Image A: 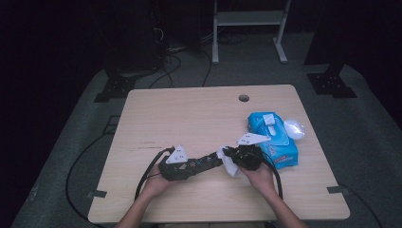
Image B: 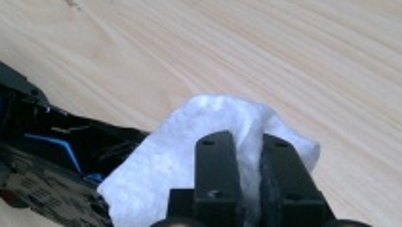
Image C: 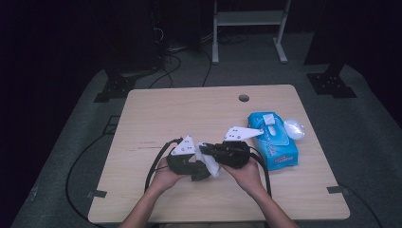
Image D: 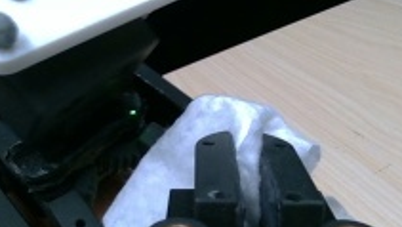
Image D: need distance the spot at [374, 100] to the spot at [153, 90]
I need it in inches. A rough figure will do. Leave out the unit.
12

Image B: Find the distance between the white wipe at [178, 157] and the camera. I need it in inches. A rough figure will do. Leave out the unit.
4

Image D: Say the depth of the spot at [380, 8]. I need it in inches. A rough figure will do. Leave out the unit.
22

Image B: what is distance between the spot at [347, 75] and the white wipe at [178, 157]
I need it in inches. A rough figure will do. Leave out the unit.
7

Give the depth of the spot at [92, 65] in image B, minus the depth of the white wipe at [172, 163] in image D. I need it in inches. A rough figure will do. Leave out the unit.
7

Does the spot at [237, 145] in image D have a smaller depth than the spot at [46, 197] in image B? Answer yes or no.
yes

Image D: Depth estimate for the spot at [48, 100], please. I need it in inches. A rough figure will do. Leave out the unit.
4

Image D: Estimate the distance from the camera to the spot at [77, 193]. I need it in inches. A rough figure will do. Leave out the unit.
5

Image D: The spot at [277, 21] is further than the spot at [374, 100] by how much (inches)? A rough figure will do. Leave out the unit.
22

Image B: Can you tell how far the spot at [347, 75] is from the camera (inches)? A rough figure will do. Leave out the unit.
10

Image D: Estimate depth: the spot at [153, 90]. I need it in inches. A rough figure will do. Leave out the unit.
6

